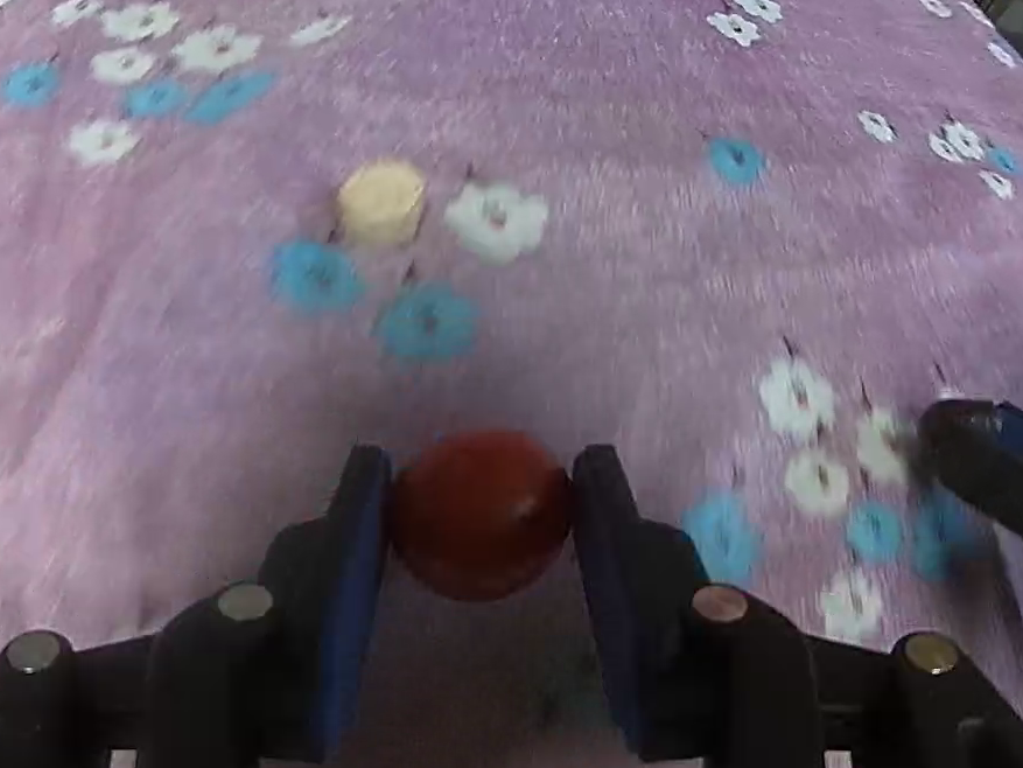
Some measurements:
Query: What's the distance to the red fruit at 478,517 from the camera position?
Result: 0.10 m
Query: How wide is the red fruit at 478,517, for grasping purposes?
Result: 0.03 m
